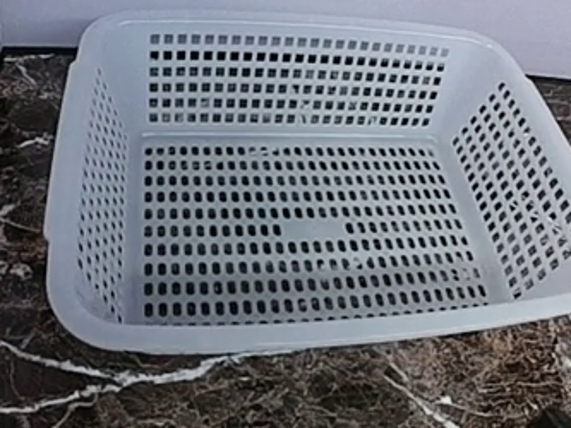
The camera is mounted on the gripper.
### Which one is closer to the lens, the spot at (304, 341) or the spot at (282, 367), in this image?
The spot at (304, 341).

### Depth estimate for the spot at (525, 127), please.
42.9 centimeters.

### Please report the distance between the lens and the spot at (170, 125).
47.1 centimeters.

### Let me know the depth of the spot at (292, 408).
36.5 centimeters.

### Guess how far the spot at (492, 341) is from the lens.
41.6 centimeters.

